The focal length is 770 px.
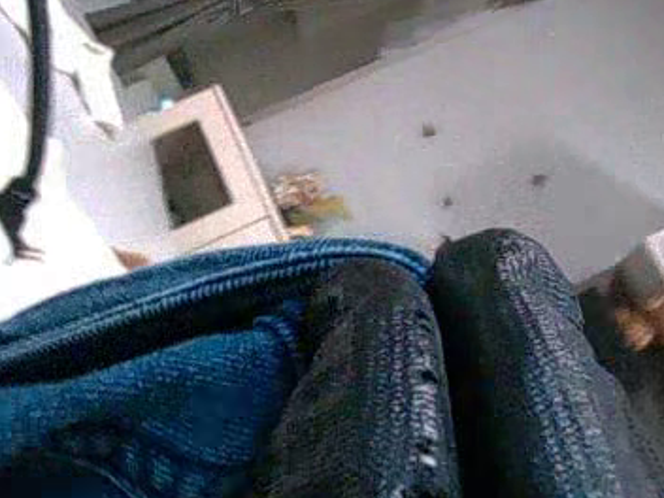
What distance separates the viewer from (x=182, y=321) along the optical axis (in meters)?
0.099

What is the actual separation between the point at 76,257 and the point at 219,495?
57.6 cm

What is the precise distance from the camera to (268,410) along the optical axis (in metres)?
0.096

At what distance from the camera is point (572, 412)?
0.061 meters

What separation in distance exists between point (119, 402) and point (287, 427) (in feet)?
0.113

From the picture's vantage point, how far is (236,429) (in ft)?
0.318

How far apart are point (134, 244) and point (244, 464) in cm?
86.4

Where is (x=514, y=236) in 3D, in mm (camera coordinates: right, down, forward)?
(21, -1, 88)

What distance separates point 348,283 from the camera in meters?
0.086

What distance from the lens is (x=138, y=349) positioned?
100 mm

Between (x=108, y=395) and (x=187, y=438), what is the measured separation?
0.037 feet

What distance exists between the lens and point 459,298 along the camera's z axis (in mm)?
81

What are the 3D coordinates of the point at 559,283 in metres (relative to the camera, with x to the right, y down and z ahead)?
(0.024, 0.004, 0.081)

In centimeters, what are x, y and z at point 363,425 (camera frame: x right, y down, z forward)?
(0.3, 1.4, 6.2)

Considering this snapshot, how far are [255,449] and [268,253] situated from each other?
0.025m

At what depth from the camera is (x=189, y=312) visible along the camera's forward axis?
0.323ft

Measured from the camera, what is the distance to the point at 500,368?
6.8 centimetres
